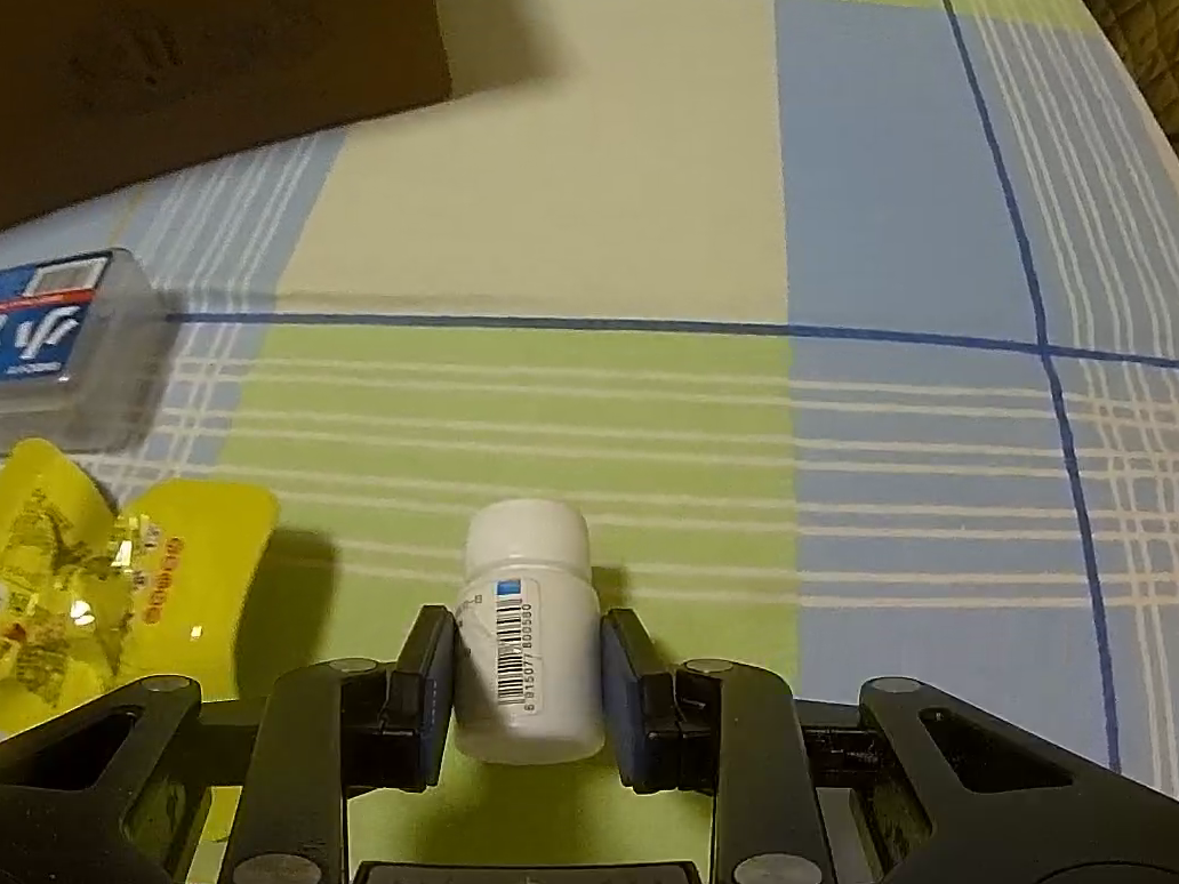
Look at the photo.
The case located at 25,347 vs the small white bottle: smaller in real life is the small white bottle.
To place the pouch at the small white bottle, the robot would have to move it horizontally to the right in the image.
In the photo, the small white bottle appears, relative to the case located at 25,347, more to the right.
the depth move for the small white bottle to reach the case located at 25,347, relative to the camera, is farther
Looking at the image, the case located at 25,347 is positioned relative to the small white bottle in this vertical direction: up.
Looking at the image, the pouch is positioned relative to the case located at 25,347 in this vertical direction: down.
